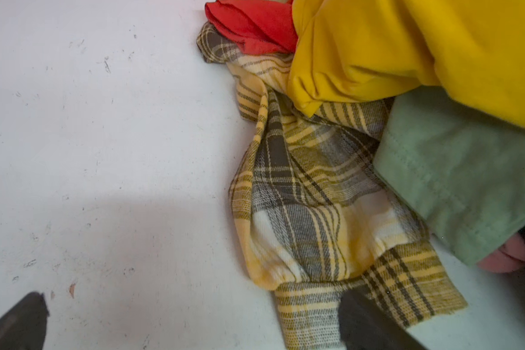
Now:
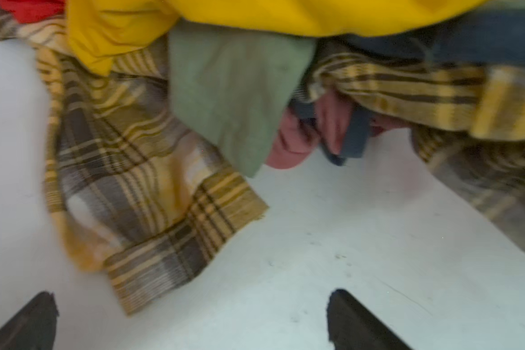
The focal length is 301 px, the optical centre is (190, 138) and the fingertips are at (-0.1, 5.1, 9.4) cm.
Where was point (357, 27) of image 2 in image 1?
out of view
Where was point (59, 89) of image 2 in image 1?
[265, 113]
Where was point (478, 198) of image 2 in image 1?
out of view
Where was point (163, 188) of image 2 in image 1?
[342, 238]
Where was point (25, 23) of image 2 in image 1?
[247, 54]
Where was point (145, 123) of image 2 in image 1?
[328, 169]
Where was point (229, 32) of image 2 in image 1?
[483, 119]
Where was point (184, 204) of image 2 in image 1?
[363, 261]
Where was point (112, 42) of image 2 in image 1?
[336, 91]
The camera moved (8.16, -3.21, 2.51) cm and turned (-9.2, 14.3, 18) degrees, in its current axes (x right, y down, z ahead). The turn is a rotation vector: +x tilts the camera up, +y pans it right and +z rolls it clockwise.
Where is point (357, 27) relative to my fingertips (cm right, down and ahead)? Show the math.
Same point in image 1: out of view, so can't triangulate
Depth by eye: about 13.3 cm
Right of the camera: about 7.4 cm
Down from the camera: about -4.6 cm
Offset = (right, down, depth) - fingertips = (7.4, -4.6, 13.3) - (-0.1, 5.1, 9.4) = (7.5, -9.7, 3.9) cm
Would closing now pinch that exact spot? no
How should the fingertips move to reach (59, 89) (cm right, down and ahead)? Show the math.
Same point in image 1: (265, 113)
Lens distortion: small
With the camera's turn undone = (265, 113) rotated by (9.2, -14.3, -18) degrees = (172, 55)
Parallax in x = 172 - 59 = 113 px
Pixels from centre = 172 - 190 = -18 px
Depth = (focal length * move right - pixels from centre * move ahead) / parallax = (301 * 8.16 - (-18) * 2.51) / 113 = (2456.16 - (-45.18)) / 113 = 2501.34 / 113 = 22.1 cm
Right of the camera: about -9.7 cm
Down from the camera: about -3.4 cm
Offset = (right, down, depth) - fingertips = (-9.7, -3.4, 22.1) - (-0.1, 5.1, 9.4) = (-9.6, -8.5, 12.7) cm
Would closing now pinch that exact spot? no
